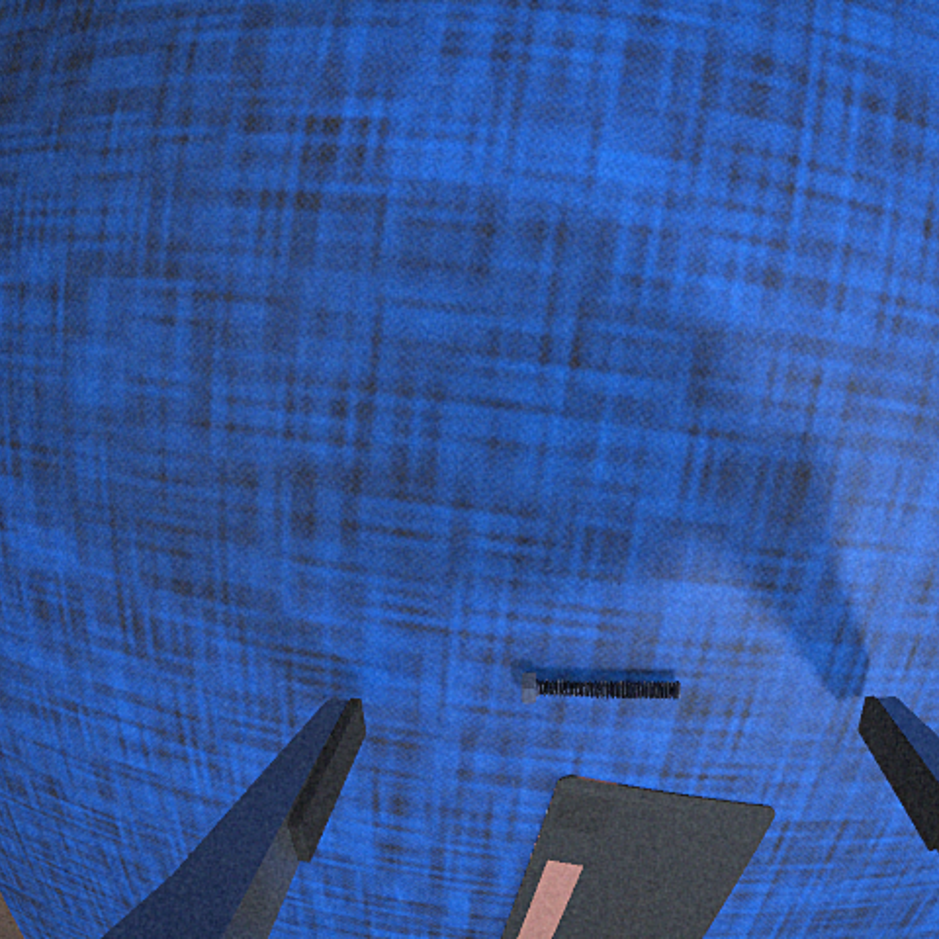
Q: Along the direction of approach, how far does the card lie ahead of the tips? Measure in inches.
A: Still 0.3 inches.
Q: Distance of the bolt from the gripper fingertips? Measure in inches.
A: 0.3 inches in a straight line.
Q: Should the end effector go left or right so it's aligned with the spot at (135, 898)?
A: Pretty sure it's left.
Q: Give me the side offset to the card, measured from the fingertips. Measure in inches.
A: Roughly 0.2 inches right.
